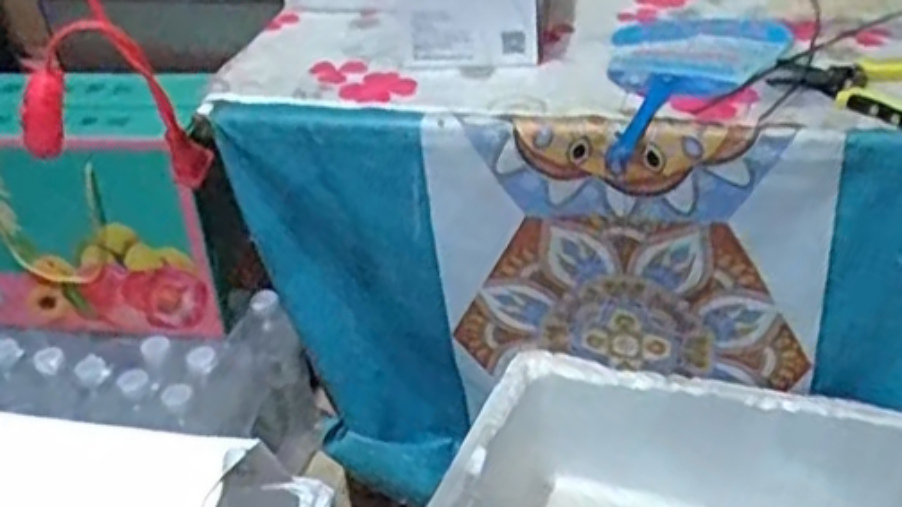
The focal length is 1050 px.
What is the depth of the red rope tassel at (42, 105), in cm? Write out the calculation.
Edges: (43, 64), (41, 158)
Real span ≈ 5.5 cm
Apparent span = √((43 - 41)² + (158 - 64)²) = 94 px
Distance = focal length × real span / apparent span = 1050 × 5.5 / 94 = 61.4 cm
